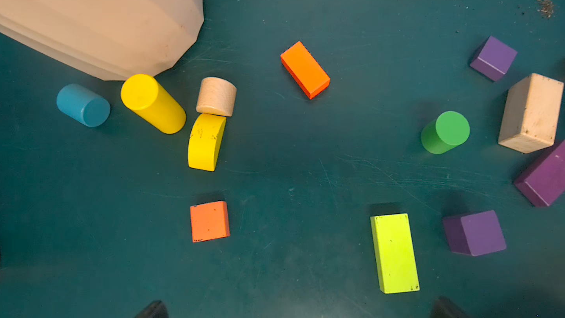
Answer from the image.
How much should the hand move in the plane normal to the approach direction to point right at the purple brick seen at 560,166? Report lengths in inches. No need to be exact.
9 in right / 1 in down
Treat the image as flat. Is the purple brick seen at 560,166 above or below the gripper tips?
above
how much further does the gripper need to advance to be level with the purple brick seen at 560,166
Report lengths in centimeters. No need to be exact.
roughly 14 cm
